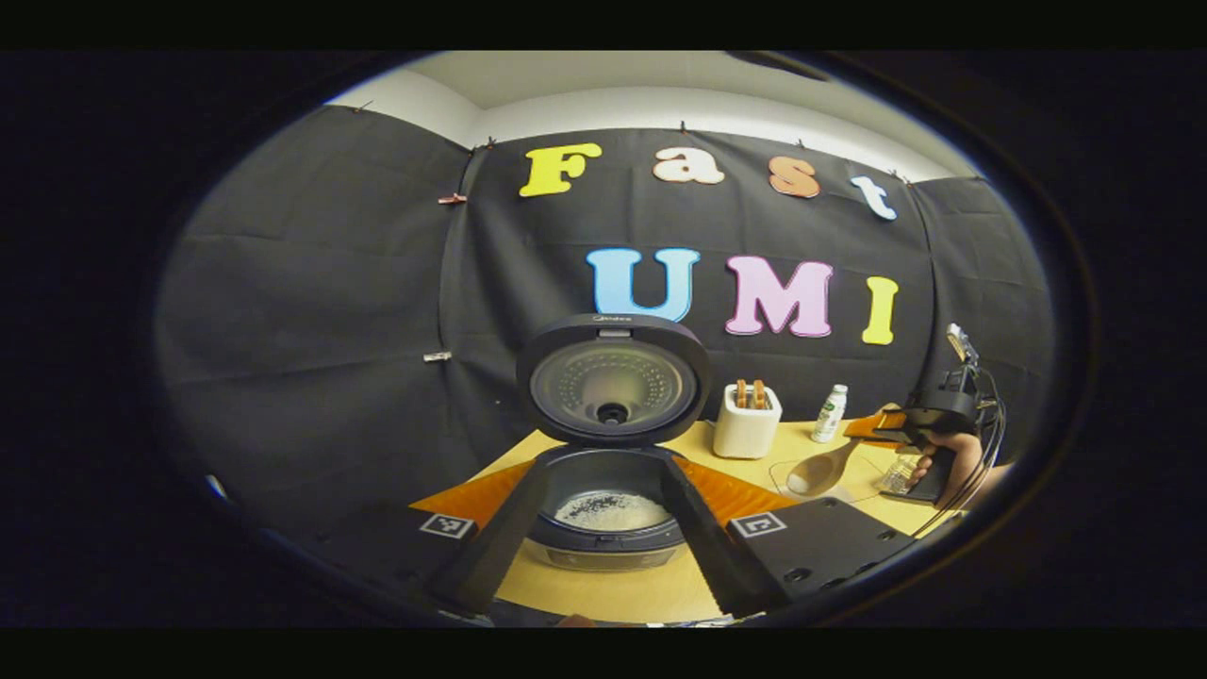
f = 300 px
[request] What's the distance between the lid @ <609, 369> and the holder @ <743, 435>, in cm? Digits only.
[reply] 42.9
[request] How far from the camera would you say the holder @ <743, 435> is, in cm? Digits only.
[reply] 59.5
[request] I'd like to know the width of the lid @ <609, 369>. Give it in cm. Digits only.
[reply] 24.0
